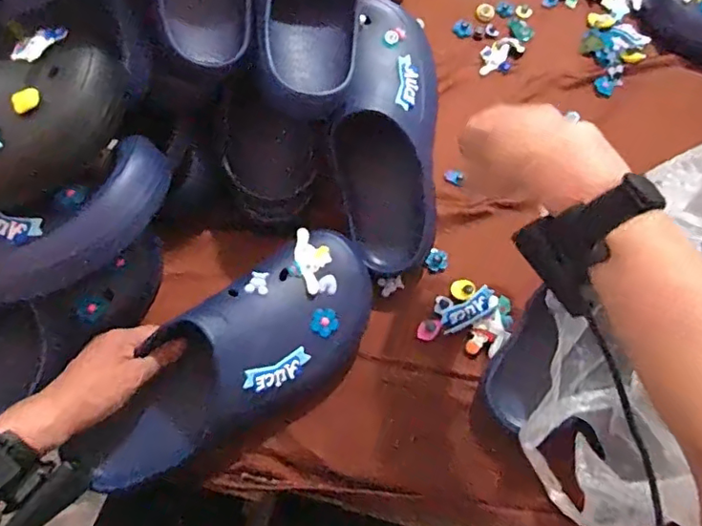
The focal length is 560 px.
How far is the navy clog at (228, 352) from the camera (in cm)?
50.1
